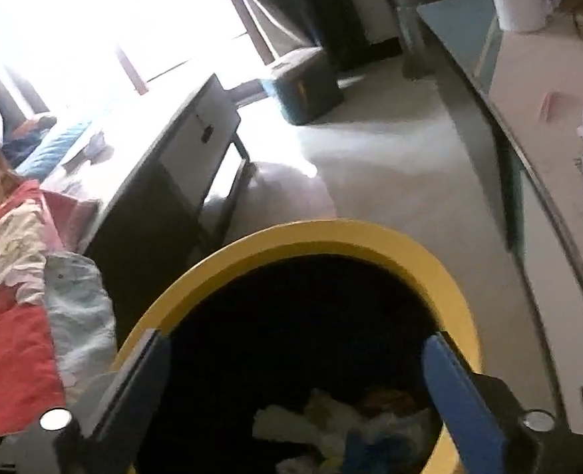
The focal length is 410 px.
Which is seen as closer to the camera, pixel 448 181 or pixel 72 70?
pixel 448 181

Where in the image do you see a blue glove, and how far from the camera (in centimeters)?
(377,450), 33.3 centimeters

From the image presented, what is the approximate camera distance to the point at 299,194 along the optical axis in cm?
132.8

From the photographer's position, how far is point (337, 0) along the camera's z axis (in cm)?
162.2

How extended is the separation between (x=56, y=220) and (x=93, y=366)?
523 mm

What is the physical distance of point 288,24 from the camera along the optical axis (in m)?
1.656

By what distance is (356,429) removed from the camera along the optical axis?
0.371 metres

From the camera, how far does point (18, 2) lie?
1.889 m

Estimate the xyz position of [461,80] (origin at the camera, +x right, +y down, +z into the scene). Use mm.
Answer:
(300, -275, 640)

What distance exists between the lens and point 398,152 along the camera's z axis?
1255 millimetres

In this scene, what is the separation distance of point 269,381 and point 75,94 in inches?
105.66

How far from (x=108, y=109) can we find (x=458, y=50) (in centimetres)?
186.2

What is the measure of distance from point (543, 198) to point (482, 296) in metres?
0.473

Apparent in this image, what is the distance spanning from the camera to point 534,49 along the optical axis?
540 mm

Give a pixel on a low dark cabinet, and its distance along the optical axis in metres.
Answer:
[181,167], 1.141 metres

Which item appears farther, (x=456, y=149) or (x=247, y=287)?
(x=456, y=149)

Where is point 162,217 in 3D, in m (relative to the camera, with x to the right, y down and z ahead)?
(-0.332, -0.050, 1.012)

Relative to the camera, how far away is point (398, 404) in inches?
15.60

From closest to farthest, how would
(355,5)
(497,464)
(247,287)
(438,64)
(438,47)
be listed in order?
(497,464) < (247,287) < (438,47) < (438,64) < (355,5)
